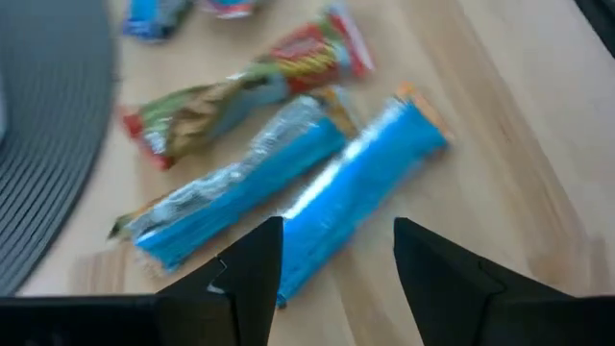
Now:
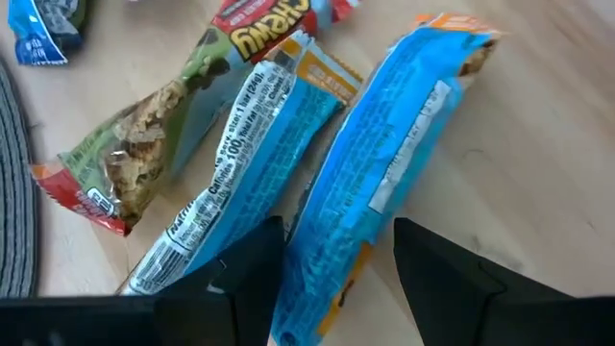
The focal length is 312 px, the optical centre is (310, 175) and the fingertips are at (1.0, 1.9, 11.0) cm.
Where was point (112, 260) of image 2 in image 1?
[144, 186]
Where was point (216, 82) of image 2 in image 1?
[260, 88]
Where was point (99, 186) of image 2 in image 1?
[160, 132]
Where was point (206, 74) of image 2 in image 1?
[254, 82]
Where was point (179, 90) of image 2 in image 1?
[233, 87]
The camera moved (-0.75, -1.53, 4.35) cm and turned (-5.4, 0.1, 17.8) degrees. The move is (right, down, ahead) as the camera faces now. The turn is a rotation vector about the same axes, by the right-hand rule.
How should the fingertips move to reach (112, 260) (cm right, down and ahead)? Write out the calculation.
Same point in image 1: (144, 186)
Lens distortion: small
Corrected for the turn = (144, 186) rotated by (5.4, -0.1, -17.8) degrees = (151, 207)
Parallax in y = 207 − 260 = -53 px
Pixels from centre = 207 − 175 = 32 px
Depth = (focal length × move down − pixels from centre × move ahead) / parallax = (312 × (-1.53) − 32 × 4.35) / (-53) = (-477.36 − 139.2) / (-53) = -616.56 / (-53) = 11.6 cm
Right of the camera = (x − centre x) × depth / focal length = (112 − 310) × 11.6 / 312 = -7.4 cm
Down from the camera = (y − centre y) × depth / focal length = (260 − 175) × 11.6 / 312 = 3.2 cm
From the fingertips = (right, down, depth) − fingertips = (-7.4, 3.2, 11.6) − (1.0, 1.9, 11.0) = (-8.4, 1.3, 0.6) cm
If I closed now, would that point be between the fingertips? no
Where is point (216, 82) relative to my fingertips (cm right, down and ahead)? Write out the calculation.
Same point in image 1: (260, 88)
Lens distortion: small
Corrected for the turn = (260, 88) rotated by (5.4, -0.1, -17.8) degrees = (228, 76)
Parallax in x = 228 − 216 = 12 px
Pixels from centre = 228 − 310 = -82 px
Depth = (focal length × move right − pixels from centre × move ahead) / parallax = (312 × (-0.75) − (-82) × 4.35) / 12 = (-234 − (-356.7)) / 12 = 122.7 / 12 = 10.2 cm
Right of the camera = (x − centre x) × depth / focal length = (216 − 310) × 10.2 / 312 = -3.1 cm
Down from the camera = (y − centre y) × depth / focal length = (82 − 175) × 10.2 / 312 = -3.0 cm
From the fingertips = (right, down, depth) − fingertips = (-3.1, -3.0, 10.2) − (1.0, 1.9, 11.0) = (-4.1, -4.9, -0.8) cm
If I closed now, would that point be between the fingertips? no
